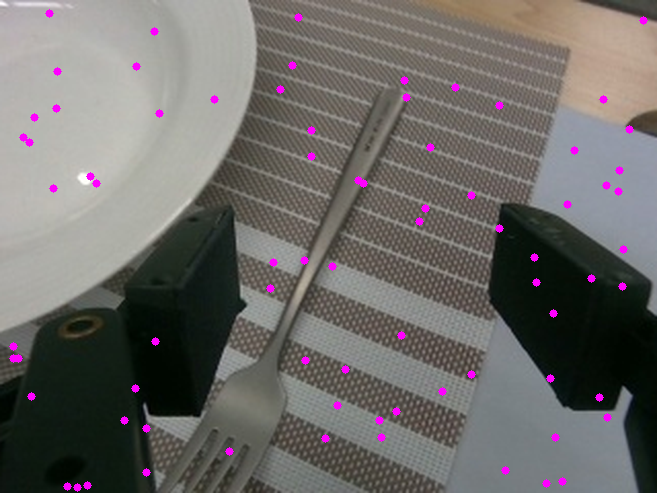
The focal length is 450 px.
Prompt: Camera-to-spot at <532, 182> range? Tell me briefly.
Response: Depth: 7.3in.

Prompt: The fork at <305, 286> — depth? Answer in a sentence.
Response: I'd estimate 6.5in.

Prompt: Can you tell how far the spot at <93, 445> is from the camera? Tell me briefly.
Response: Roughly 2.0in.

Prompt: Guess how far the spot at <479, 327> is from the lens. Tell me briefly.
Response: 6.3in from the camera.

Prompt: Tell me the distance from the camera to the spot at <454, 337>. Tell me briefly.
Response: 6.3in, roughly.

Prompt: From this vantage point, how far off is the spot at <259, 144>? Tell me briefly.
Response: Depth: 7.7in.

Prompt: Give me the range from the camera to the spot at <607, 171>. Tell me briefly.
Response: About 7.3in.

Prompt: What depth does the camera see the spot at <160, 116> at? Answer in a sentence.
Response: I'd say 7.4in.

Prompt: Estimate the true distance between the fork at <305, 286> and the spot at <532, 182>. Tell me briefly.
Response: Somewhere around 4.1in.

